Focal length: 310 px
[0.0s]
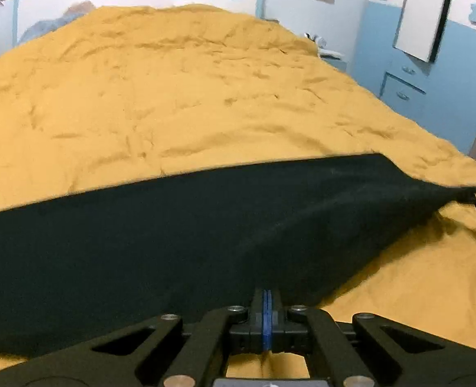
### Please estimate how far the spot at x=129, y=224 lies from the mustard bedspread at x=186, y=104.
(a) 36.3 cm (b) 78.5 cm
(a)

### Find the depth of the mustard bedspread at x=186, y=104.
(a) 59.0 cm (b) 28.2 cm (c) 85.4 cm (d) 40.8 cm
(a)

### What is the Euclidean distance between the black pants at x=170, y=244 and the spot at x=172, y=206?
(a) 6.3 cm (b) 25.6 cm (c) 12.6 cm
(a)

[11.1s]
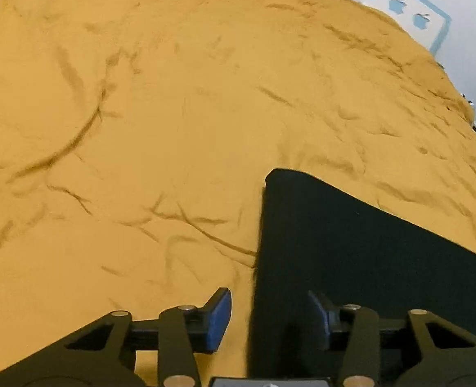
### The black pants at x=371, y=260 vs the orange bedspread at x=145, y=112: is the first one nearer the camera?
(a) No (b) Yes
(b)

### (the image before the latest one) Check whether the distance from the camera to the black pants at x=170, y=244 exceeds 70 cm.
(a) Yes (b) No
(b)

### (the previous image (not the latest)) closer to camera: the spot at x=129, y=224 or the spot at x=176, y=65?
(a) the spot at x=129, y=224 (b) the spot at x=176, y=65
(a)

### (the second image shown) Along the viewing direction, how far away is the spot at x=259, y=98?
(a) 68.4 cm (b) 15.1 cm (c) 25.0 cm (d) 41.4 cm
(d)

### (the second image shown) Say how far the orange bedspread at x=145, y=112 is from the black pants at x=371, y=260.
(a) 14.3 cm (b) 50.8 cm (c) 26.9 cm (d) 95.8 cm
(c)

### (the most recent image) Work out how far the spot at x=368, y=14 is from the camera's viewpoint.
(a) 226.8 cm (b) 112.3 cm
(b)

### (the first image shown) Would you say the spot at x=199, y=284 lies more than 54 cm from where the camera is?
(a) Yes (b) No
(b)

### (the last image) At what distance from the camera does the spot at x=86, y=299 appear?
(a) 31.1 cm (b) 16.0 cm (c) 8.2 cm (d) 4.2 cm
(b)

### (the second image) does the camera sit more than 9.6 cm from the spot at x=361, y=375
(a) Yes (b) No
(b)

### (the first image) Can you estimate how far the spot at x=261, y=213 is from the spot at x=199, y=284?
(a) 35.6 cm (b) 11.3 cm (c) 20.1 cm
(b)

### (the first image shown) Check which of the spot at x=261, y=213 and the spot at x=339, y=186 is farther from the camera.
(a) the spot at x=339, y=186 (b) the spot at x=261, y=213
(a)

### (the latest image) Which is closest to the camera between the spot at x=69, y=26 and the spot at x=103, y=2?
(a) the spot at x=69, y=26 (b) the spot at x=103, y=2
(a)

